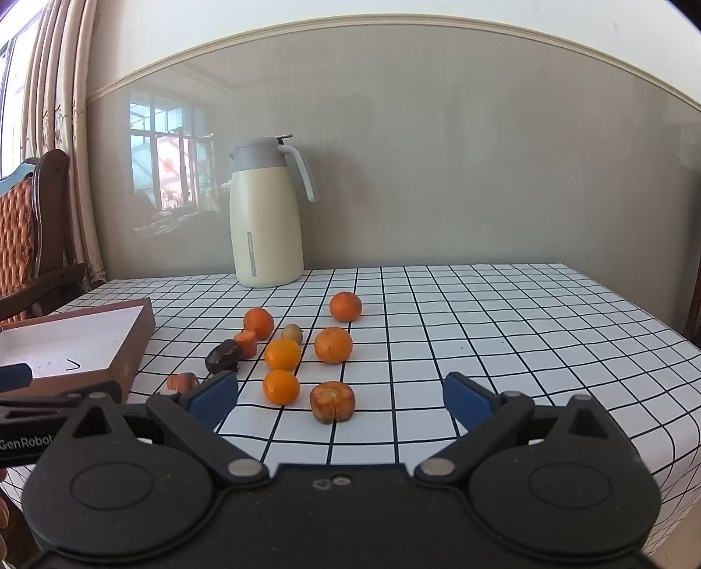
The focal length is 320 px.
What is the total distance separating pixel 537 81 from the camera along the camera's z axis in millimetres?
511

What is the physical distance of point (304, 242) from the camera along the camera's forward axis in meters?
0.683

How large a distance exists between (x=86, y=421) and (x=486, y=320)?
419 mm

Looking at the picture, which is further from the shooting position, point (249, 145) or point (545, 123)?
point (545, 123)

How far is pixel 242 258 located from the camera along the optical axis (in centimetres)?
56.6

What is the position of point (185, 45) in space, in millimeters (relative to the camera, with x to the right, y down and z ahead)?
(-388, -624, 555)

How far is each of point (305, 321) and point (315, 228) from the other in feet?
0.977

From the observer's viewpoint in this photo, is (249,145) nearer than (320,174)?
Yes

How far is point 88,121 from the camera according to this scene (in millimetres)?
616

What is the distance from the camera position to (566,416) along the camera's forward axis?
0.220ft

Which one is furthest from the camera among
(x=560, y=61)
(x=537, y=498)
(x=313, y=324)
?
(x=560, y=61)

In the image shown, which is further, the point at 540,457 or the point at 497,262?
the point at 497,262

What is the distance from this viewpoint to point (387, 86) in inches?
22.12

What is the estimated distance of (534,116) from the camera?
542mm

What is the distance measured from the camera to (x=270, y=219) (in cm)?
54.3

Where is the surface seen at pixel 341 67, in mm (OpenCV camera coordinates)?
(-4, -478, 556)

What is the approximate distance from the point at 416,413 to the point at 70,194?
3.167 ft

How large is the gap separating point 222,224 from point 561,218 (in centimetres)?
76.8

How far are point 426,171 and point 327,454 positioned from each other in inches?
22.48

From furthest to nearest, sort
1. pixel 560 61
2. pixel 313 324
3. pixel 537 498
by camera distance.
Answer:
1. pixel 560 61
2. pixel 313 324
3. pixel 537 498

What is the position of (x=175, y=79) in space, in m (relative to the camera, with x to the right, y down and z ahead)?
(-0.404, -0.527, 0.579)

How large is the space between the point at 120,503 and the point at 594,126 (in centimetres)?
91.3

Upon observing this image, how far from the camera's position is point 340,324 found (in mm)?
418
